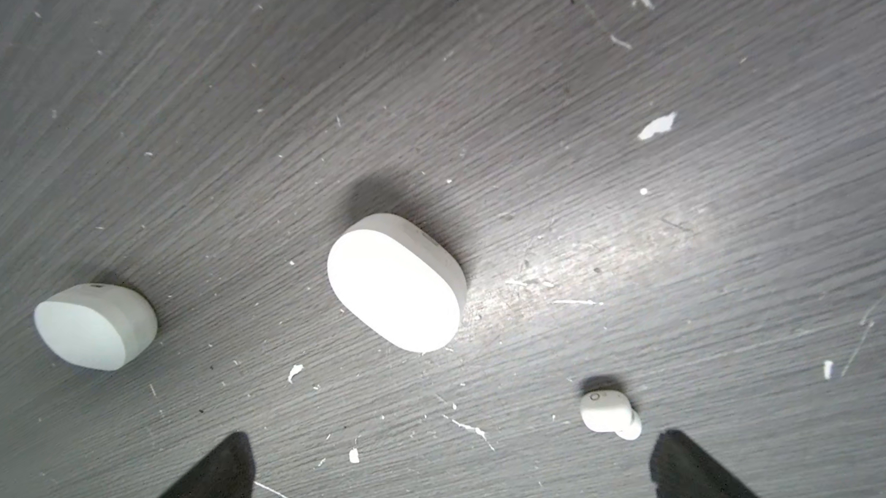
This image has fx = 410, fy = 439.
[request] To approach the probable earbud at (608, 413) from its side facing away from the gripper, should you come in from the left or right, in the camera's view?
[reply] right
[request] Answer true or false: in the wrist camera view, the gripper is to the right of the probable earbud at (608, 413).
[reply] false
